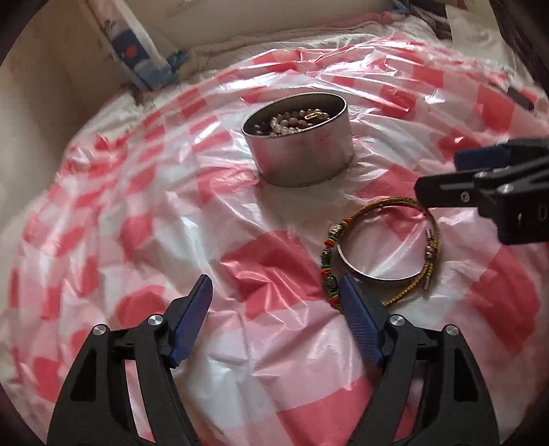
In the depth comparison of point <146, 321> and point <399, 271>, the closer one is point <146, 321>.
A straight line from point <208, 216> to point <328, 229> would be 9.5 centimeters long.
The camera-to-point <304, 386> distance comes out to 7.1 centimeters.
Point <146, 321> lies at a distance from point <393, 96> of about 29.9 centimeters.
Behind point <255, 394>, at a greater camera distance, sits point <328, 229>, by 6.7 centimeters.
